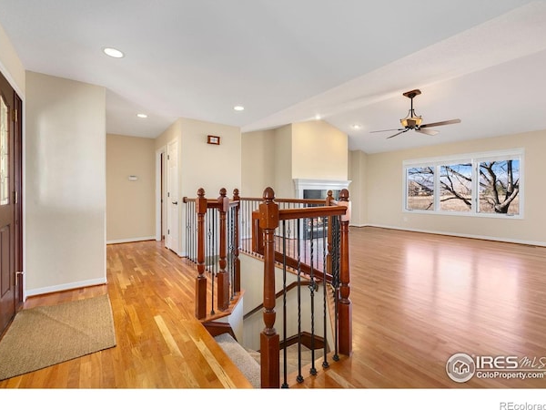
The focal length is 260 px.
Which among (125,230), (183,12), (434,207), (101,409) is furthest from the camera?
(434,207)

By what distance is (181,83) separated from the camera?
3.02m

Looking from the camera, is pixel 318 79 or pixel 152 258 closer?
pixel 318 79

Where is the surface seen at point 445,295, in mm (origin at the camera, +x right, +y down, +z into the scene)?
(1912, 1005, 2912)

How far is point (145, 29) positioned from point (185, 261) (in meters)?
3.11

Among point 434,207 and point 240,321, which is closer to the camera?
point 240,321

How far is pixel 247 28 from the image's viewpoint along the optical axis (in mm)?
2085

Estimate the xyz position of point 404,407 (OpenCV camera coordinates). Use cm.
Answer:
(63, 97, 125)

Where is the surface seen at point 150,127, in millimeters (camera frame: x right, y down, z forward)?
(-2366, -1502, 4909)

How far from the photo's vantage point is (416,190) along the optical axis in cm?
774

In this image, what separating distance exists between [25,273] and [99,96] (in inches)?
84.1

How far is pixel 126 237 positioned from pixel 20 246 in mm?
3026

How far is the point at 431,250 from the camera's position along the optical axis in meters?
5.26

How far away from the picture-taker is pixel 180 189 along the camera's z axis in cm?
432

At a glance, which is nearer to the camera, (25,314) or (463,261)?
(25,314)

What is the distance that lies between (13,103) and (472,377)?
4.18 metres

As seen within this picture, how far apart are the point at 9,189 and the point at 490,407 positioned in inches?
146

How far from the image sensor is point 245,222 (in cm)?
563

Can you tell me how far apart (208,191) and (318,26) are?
3.20 m

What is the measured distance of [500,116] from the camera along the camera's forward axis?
17.5 ft

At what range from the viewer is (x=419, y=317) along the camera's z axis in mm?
2405

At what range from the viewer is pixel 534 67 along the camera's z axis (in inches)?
152

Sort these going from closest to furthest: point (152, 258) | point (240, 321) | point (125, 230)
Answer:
point (240, 321) < point (152, 258) < point (125, 230)
